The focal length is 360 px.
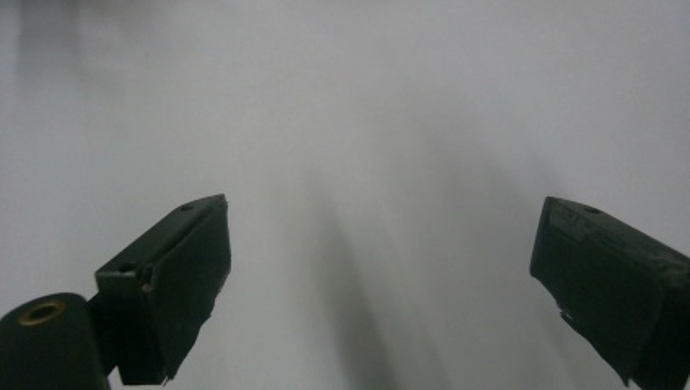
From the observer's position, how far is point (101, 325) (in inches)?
2.40

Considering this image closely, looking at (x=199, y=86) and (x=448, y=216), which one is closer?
(x=448, y=216)

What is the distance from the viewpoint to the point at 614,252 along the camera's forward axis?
68 mm

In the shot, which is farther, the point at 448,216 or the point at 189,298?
the point at 448,216

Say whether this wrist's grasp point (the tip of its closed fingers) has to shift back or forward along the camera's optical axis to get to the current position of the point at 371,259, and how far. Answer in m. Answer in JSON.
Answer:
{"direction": "forward", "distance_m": 0.052}

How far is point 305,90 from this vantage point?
0.665 feet

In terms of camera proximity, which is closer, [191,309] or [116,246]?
[191,309]

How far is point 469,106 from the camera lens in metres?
0.19

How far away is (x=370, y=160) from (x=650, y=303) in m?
0.13

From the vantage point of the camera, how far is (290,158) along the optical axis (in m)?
0.19

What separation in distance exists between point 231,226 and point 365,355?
0.09 meters

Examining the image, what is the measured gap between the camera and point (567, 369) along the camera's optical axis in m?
0.14

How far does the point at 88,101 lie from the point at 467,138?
0.714ft

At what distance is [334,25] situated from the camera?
0.22 m

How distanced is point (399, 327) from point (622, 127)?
15.7 cm

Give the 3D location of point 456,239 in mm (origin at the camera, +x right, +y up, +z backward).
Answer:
(53, -21, -167)

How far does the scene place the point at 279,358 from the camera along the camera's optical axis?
5.94 inches

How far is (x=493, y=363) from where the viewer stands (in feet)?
0.48

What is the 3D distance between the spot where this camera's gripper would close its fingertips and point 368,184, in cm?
6.8

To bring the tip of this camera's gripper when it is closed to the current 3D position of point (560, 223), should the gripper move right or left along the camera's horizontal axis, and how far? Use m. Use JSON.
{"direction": "right", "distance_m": 0.041}

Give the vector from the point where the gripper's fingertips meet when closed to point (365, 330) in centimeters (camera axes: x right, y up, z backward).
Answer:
(0.0, -5.3, -4.1)

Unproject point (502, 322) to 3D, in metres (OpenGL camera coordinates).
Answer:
(0.068, -0.055, -0.152)

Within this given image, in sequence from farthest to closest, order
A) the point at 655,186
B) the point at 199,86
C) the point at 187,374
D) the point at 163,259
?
the point at 199,86
the point at 655,186
the point at 187,374
the point at 163,259

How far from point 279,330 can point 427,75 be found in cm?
15.7

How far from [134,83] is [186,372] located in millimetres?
165

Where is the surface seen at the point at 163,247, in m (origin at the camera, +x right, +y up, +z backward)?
(-0.034, -0.010, -0.066)

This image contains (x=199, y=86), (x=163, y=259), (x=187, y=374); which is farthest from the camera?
(x=199, y=86)
